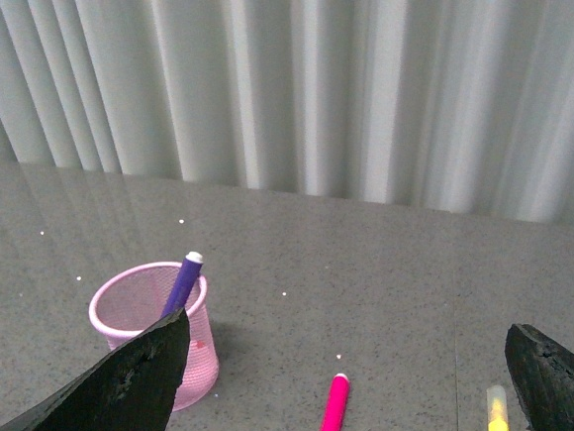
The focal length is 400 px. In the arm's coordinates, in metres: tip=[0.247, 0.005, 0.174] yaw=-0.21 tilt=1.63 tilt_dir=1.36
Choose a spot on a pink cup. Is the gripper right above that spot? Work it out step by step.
Pink cup: at (129, 302)
Going straight down, the gripper lands: below the image
Error right in the image ~ -0.174 m
Error up in the image ~ 0.201 m
Image right, in the arm's axes = (cos(yaw), sin(yaw)) = (cos(-0.21), sin(-0.21)) = (0.978, -0.208)
Image up, in the arm's axes = (-sin(yaw), cos(yaw)) = (0.208, 0.978)
Move = error right * image right + error up * image up = -0.174 * (0.978, -0.208) + 0.201 * (0.208, 0.978) = (-0.128, 0.233) m
Target = tip + move = (0.247, 0.005) + (-0.128, 0.233) = (0.119, 0.238) m
Length of the move = sqrt((-0.128)**2 + 0.233**2) = 0.266 m
Lined up (within 0.02 m)? 0.266 >= 0.02, so no
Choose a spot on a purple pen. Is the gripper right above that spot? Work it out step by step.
Purple pen: at (190, 269)
Going straight down, the gripper lands: below the image
Error right in the image ~ -0.108 m
Error up in the image ~ 0.185 m
Image right, in the arm's axes = (cos(yaw), sin(yaw)) = (cos(-0.21), sin(-0.21)) = (0.978, -0.208)
Image up, in the arm's axes = (-sin(yaw), cos(yaw)) = (0.208, 0.978)
Move = error right * image right + error up * image up = -0.108 * (0.978, -0.208) + 0.185 * (0.208, 0.978) = (-0.067, 0.203) m
Target = tip + move = (0.247, 0.005) + (-0.067, 0.203) = (0.180, 0.208) m
Length of the move = sqrt((-0.067)**2 + 0.203**2) = 0.214 m
Lined up (within 0.02 m)? 0.214 >= 0.02, so no
